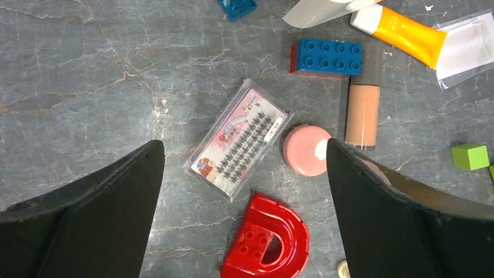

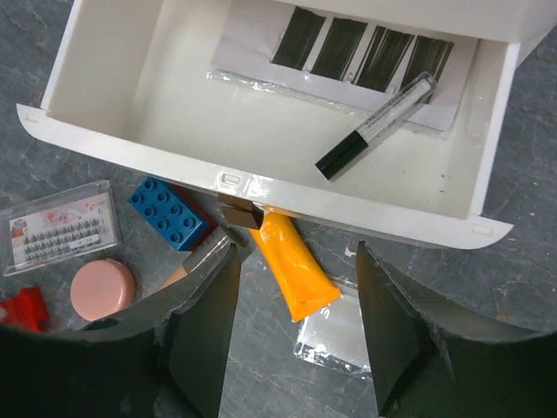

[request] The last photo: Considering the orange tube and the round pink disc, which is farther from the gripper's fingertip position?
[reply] the round pink disc
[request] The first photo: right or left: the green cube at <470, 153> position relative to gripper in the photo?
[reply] right
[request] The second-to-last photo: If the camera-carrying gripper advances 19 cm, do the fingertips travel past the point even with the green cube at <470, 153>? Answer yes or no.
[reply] yes
